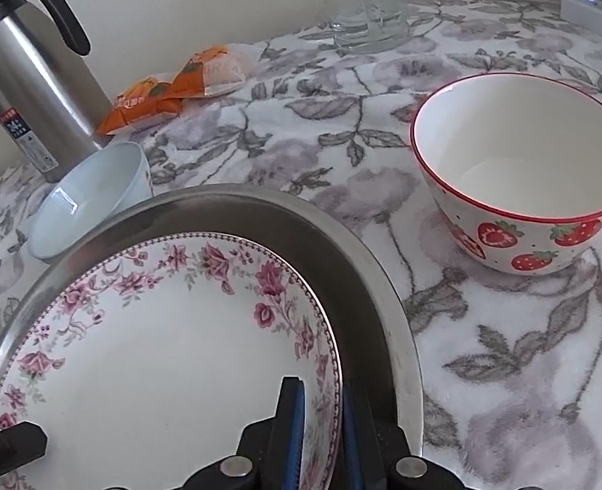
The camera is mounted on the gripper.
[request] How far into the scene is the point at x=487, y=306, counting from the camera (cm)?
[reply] Maybe 17.8 centimeters.
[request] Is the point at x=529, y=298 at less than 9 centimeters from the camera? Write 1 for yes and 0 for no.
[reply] 0
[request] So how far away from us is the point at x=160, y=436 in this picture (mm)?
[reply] Maybe 161 millimeters.
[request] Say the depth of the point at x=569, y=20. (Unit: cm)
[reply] About 33.7 centimeters from the camera.
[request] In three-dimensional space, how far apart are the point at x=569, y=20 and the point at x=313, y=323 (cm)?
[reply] 46.6 centimeters or so.
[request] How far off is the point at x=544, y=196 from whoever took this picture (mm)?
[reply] 202 millimeters from the camera.
